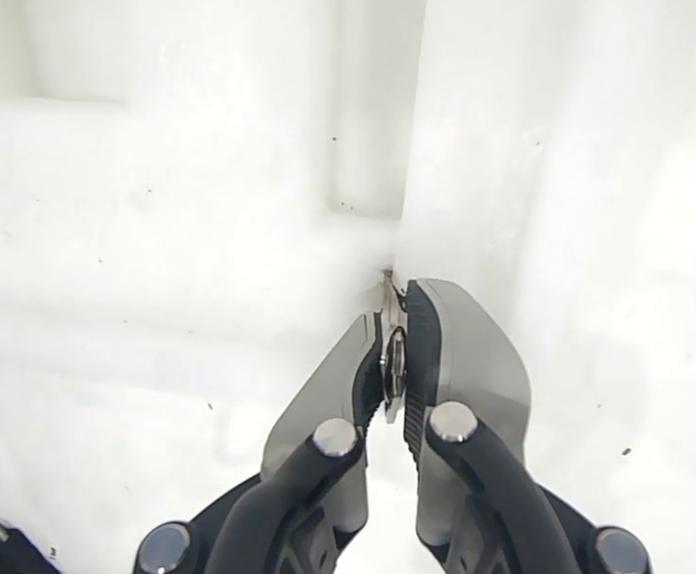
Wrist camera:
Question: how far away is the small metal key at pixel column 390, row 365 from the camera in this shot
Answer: 0.113 m

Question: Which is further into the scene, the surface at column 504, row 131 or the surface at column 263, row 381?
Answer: the surface at column 263, row 381

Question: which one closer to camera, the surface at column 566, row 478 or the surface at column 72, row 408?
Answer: the surface at column 566, row 478

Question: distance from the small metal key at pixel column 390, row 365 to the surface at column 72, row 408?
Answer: 0.177 m

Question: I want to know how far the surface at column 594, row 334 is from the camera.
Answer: 0.150 m

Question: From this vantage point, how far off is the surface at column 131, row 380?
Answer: 0.204 m

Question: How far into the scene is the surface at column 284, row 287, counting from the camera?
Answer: 0.170 m

